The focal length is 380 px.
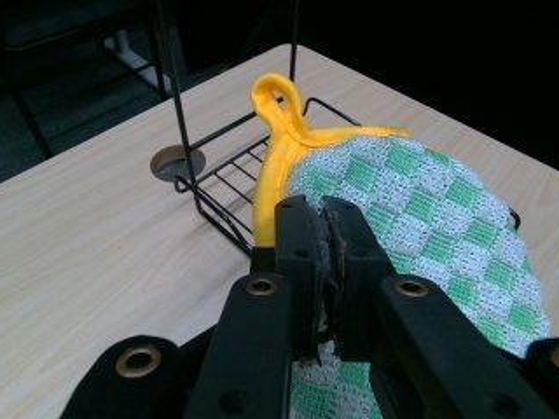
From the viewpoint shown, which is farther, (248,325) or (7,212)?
(7,212)

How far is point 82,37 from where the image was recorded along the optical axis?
957mm

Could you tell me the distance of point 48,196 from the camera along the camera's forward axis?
0.313 meters

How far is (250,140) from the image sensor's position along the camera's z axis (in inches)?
14.46

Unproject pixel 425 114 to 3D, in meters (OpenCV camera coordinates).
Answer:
(0.157, -0.102, 0.405)

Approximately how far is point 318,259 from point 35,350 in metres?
0.230

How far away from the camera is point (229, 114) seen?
391mm

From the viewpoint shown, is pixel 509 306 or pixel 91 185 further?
pixel 91 185

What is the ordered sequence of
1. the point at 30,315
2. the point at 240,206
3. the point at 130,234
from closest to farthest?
the point at 30,315 < the point at 130,234 < the point at 240,206

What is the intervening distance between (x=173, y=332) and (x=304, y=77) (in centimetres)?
32.0

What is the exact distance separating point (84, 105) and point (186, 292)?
4.547 ft

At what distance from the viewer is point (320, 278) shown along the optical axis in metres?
0.086

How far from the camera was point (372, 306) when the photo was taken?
0.257 ft

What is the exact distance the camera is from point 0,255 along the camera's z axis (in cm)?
27.5

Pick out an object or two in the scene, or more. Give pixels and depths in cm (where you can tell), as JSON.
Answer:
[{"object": "checked pot holder", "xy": [427, 210], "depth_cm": 13.5}, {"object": "wire rack", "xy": [217, 187]}]

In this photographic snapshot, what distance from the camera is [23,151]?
1259 mm

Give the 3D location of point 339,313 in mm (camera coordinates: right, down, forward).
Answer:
(13, 23, 83)

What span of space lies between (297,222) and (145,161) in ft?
0.920
